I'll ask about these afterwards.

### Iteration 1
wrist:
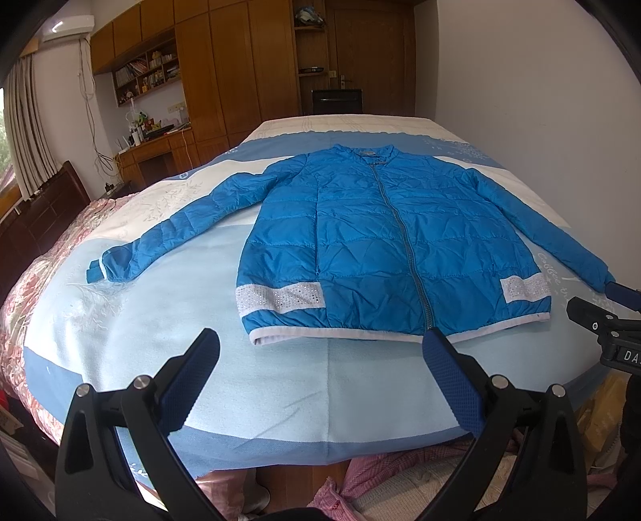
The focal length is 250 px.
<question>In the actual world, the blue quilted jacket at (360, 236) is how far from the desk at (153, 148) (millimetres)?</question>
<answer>2544 mm</answer>

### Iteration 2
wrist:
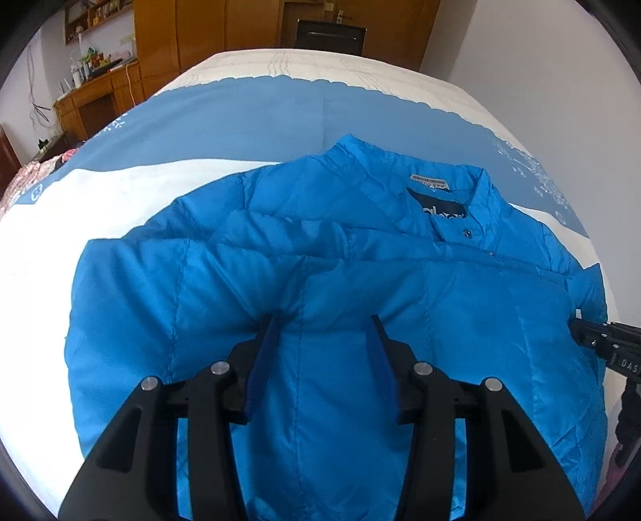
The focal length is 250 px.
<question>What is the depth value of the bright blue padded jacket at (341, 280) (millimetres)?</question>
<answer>116 mm</answer>
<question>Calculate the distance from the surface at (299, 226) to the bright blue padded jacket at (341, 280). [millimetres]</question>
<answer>36 mm</answer>
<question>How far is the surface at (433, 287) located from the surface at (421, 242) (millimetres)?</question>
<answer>28 mm</answer>

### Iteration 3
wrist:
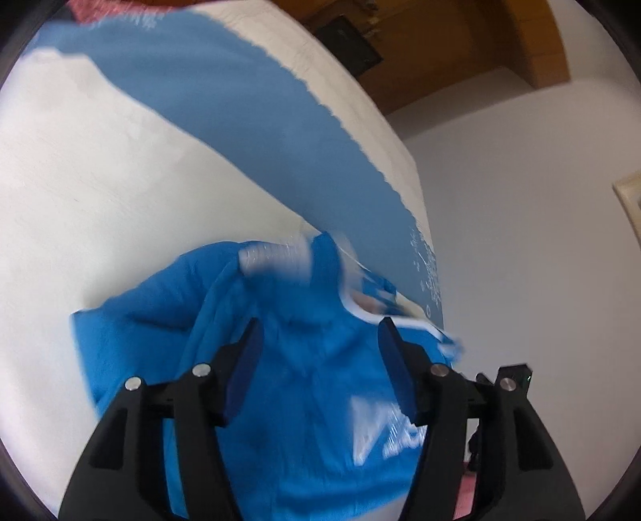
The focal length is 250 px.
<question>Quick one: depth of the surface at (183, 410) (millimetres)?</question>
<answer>57 mm</answer>
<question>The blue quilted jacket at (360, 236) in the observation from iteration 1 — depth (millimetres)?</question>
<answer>286 mm</answer>
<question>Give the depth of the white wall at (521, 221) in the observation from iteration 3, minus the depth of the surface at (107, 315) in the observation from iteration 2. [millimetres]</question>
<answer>884 mm</answer>

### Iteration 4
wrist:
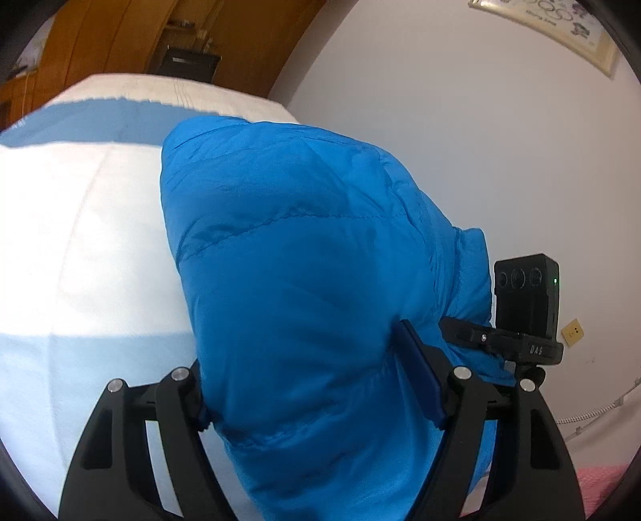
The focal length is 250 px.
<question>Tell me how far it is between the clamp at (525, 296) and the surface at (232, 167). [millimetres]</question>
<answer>263 mm</answer>
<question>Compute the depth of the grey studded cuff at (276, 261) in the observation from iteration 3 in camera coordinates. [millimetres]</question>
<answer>180 mm</answer>
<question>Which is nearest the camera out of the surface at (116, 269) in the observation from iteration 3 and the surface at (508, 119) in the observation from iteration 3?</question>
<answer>the surface at (116, 269) in the observation from iteration 3</answer>
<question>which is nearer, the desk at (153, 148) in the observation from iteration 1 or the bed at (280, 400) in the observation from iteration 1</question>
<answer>the bed</answer>
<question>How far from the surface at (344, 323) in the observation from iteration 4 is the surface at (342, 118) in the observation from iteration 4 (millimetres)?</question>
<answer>1589 mm</answer>
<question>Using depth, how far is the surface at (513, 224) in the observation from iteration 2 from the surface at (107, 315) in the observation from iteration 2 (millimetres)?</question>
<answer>293 mm</answer>
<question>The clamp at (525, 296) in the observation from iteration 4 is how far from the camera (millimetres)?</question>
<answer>175 mm</answer>
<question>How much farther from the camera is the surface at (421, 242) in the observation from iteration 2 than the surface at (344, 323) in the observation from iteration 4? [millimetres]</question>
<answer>37 mm</answer>
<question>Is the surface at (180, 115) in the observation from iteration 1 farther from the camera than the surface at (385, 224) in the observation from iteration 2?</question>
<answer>yes</answer>
